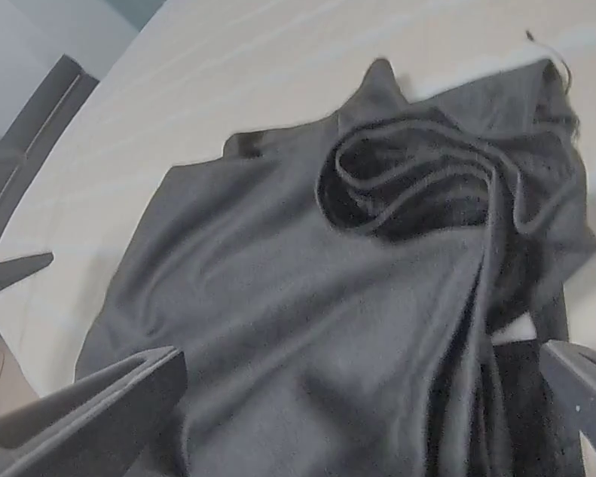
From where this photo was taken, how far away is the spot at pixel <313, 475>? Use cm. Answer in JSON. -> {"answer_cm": 13.1}
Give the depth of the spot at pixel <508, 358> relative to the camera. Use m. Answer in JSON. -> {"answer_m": 0.112}
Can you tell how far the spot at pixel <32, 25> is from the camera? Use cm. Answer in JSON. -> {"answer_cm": 190.0}
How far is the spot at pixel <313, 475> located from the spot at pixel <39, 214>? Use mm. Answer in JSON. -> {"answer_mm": 738}
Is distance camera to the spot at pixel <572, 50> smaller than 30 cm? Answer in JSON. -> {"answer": true}
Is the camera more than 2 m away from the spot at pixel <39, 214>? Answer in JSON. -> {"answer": false}
